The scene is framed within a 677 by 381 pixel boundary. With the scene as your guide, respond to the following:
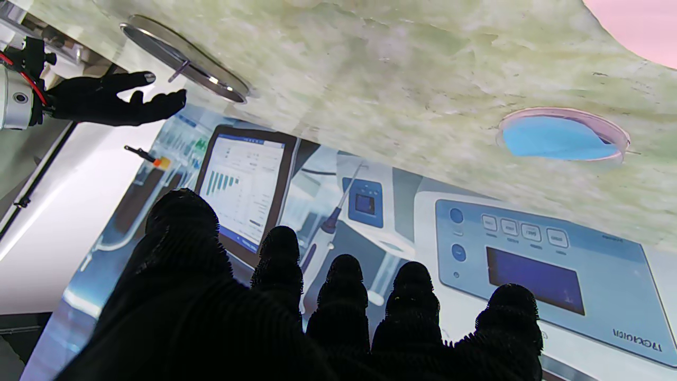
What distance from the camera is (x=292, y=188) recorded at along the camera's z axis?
755mm

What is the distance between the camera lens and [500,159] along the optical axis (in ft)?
1.087

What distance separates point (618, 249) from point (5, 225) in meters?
1.835

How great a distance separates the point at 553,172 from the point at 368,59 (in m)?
0.233

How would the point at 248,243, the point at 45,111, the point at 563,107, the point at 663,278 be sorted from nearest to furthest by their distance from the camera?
the point at 563,107 < the point at 45,111 < the point at 663,278 < the point at 248,243

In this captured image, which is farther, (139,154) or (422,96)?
(139,154)

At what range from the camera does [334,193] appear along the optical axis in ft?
2.266

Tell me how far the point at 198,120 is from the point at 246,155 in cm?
31.6

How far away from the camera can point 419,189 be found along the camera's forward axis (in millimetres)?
605

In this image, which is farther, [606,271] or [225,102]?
[225,102]

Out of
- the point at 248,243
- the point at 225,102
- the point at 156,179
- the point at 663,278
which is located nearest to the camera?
the point at 663,278

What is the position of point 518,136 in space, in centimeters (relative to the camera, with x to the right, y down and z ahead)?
(16.2, -4.7, 25.5)

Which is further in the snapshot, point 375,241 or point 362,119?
point 375,241

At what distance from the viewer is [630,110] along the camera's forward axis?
0.177m

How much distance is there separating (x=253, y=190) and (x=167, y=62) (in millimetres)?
396

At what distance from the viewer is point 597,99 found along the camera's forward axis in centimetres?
18.1

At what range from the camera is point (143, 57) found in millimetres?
591

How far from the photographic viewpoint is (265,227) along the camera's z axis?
2.452 ft

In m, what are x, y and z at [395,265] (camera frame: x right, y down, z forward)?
(0.120, 0.150, 0.573)

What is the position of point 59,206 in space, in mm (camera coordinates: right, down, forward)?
(-1268, 76, 1310)

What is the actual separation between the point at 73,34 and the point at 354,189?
75.2 cm

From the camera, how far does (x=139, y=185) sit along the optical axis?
1013mm

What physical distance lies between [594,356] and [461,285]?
0.197 meters
